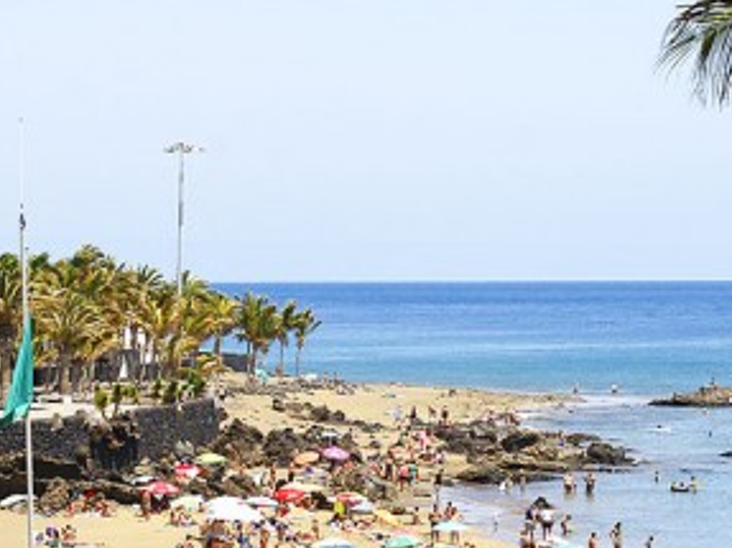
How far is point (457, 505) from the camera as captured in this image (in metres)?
64.7

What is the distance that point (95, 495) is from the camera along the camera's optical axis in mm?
54726

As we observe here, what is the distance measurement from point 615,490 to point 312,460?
1212cm

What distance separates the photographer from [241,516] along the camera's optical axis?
157 ft

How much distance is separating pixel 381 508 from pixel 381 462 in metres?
14.9

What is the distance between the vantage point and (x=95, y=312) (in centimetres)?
7676

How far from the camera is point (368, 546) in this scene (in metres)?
49.5

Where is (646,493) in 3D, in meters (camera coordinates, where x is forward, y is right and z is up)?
(70.23, 10.93, -8.56)

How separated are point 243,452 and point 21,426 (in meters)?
14.4

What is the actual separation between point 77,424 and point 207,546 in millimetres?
14467

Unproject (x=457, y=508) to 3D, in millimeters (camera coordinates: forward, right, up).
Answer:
(62900, 3192, -8127)

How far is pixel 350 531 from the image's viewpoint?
52704mm

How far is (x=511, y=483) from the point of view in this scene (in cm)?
7382

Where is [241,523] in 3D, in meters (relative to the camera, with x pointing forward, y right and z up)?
(49.92, -3.37, -6.80)

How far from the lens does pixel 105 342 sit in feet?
258

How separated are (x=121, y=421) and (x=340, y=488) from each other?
302 inches

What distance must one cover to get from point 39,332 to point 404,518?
2263cm

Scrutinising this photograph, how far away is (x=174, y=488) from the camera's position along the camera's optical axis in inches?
2239
